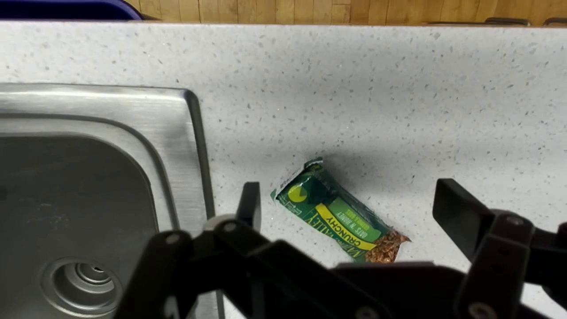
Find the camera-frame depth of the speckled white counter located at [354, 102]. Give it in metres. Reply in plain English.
Maybe 0.240 m.
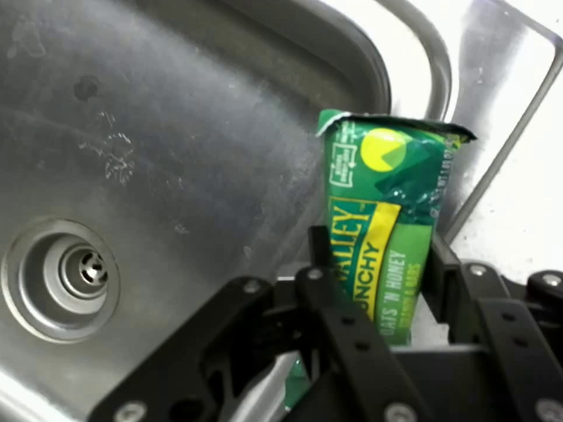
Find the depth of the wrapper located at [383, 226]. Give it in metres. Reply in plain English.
Maybe 0.141 m.
